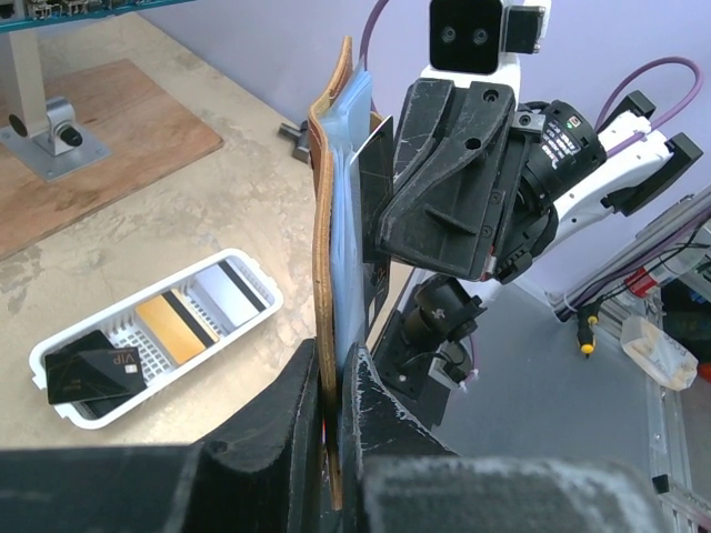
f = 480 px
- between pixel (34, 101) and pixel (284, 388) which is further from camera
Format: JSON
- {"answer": "pixel (34, 101)"}
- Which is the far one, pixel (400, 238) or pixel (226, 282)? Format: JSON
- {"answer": "pixel (226, 282)"}
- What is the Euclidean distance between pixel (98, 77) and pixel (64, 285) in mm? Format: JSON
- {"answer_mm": 384}
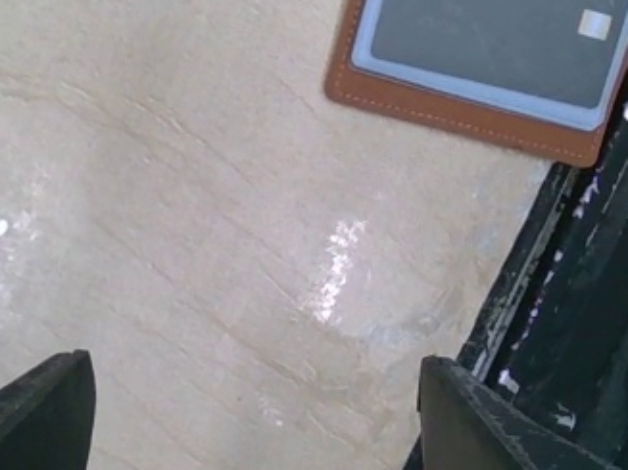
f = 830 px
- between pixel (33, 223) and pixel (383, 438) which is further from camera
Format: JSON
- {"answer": "pixel (383, 438)"}
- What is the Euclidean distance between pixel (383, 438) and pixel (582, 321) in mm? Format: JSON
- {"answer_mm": 89}
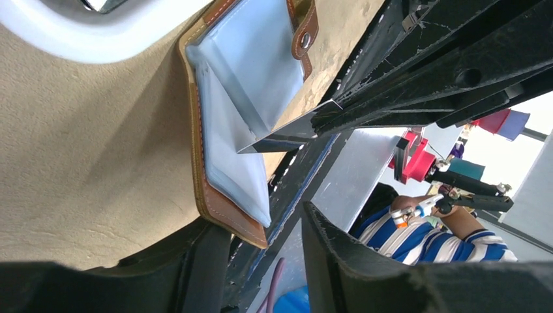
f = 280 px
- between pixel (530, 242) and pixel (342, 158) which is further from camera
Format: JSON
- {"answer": "pixel (530, 242)"}
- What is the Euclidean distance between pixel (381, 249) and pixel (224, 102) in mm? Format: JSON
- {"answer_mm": 1038}
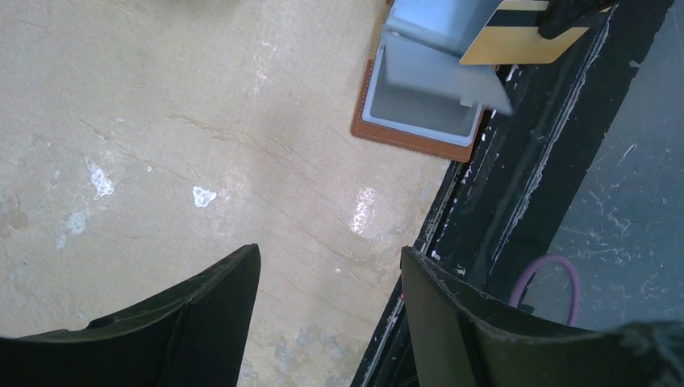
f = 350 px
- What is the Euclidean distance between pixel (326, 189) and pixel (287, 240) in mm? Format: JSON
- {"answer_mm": 53}
